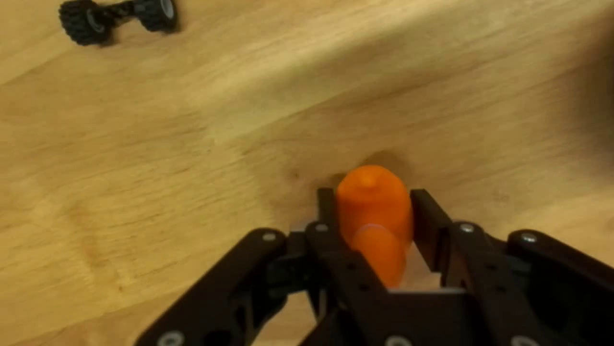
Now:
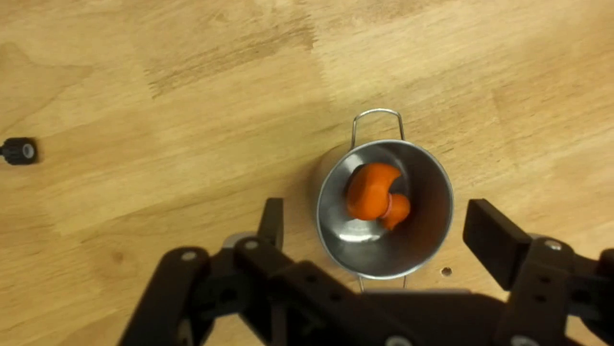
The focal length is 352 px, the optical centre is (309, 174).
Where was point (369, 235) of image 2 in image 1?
out of view
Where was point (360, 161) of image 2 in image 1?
out of view
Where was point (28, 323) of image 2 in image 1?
[181, 264]
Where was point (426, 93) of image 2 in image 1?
out of view
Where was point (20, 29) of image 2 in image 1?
out of view
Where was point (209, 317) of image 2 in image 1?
on the gripper
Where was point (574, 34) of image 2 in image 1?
out of view
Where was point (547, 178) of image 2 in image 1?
out of view
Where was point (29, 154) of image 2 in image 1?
[169, 13]
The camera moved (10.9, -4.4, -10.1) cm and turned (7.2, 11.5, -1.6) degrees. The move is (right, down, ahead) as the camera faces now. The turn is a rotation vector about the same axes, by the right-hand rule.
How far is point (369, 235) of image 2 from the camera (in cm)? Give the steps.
Match in image 1: out of view, so can't triangulate
Depth ~ 29.5 cm
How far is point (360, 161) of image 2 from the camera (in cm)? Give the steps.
Match in image 1: out of view, so can't triangulate
Depth ~ 28.3 cm
